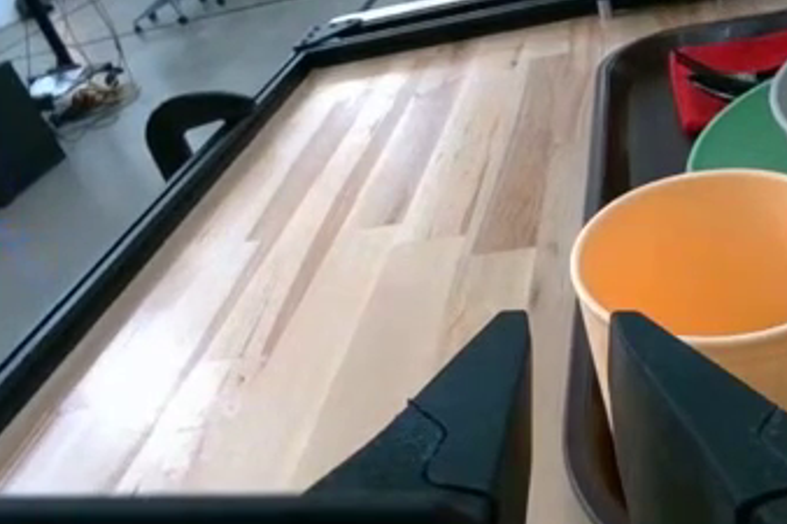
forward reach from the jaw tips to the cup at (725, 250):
13.9 centimetres
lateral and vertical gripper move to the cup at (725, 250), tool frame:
6.2 centimetres right / 4.0 centimetres down
